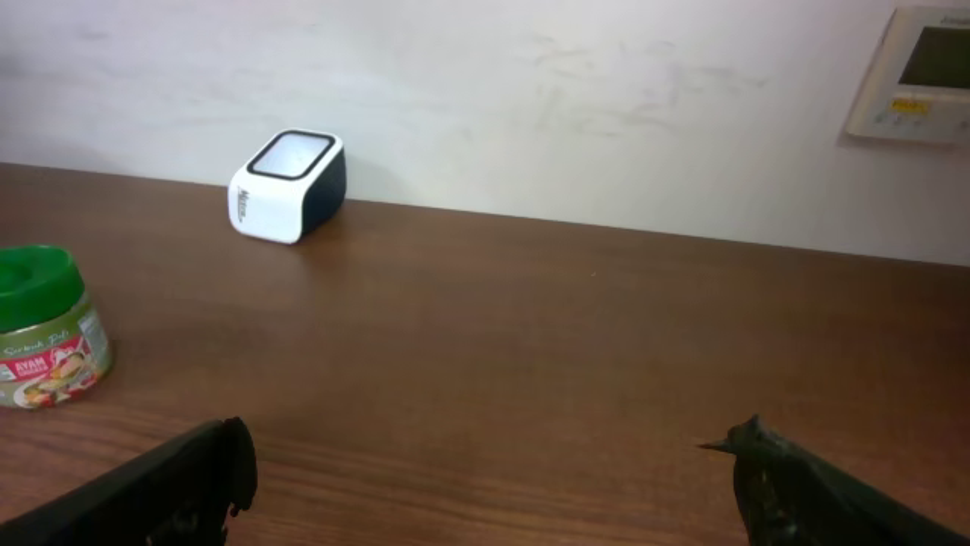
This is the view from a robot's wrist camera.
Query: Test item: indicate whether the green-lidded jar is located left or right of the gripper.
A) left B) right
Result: A
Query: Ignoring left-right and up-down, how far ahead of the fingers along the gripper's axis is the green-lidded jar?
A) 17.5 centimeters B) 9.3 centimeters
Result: A
